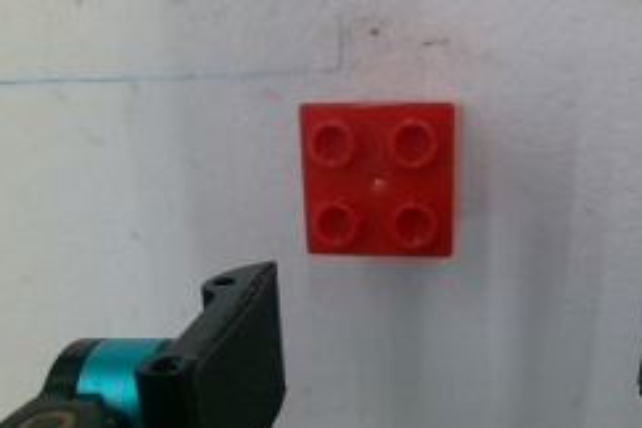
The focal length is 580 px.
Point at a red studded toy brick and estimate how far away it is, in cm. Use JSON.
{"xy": [376, 146], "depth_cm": 11.4}
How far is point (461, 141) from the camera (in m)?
0.150
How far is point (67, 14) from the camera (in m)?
0.152
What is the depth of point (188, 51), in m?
0.152
